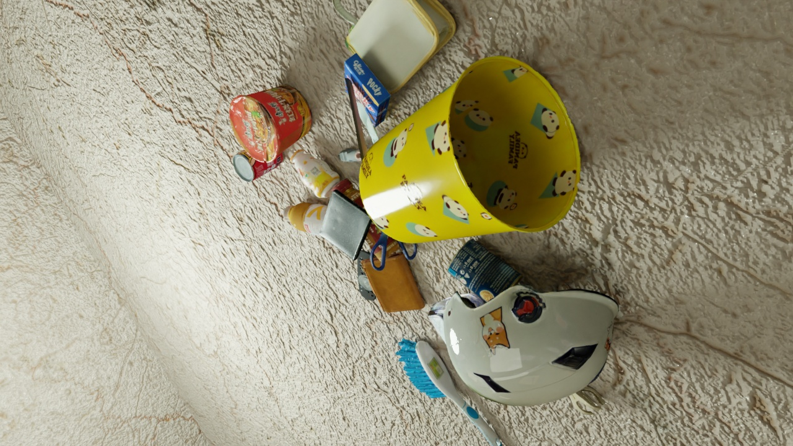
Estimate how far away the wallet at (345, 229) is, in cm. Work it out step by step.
Edges: (335, 190), (354, 259)
Actual size across the line of sight: about 14.0 cm
Size in the image = sqrt((354 - 335)^2 + (259 - 190)^2) = 72 px
Focal length: about 570 px
Distance = focal length * actual size / size in the image = 570 * 14.0 / 72 = 110.8 cm
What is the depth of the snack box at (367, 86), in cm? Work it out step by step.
Edges: (347, 58), (384, 118)
Actual size across the line of sight: about 11.5 cm
Size in the image = sqrt((384 - 347)^2 + (118 - 58)^2) = 70 px
Distance = focal length * actual size / size in the image = 570 * 11.5 / 70 = 93.6 cm
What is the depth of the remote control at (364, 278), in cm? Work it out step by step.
Edges: (361, 250), (368, 300)
Actual size across the line of sight: about 11.1 cm
Size in the image = sqrt((368 - 361)^2 + (300 - 250)^2) = 50 px
Distance = focal length * actual size / size in the image = 570 * 11.1 / 50 = 126.5 cm
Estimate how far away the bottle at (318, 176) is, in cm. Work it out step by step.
Edges: (292, 154), (332, 190)
Actual size across the line of sight: about 11.0 cm
Size in the image = sqrt((332 - 292)^2 + (190 - 154)^2) = 54 px
Distance = focal length * actual size / size in the image = 570 * 11.0 / 54 = 116.1 cm
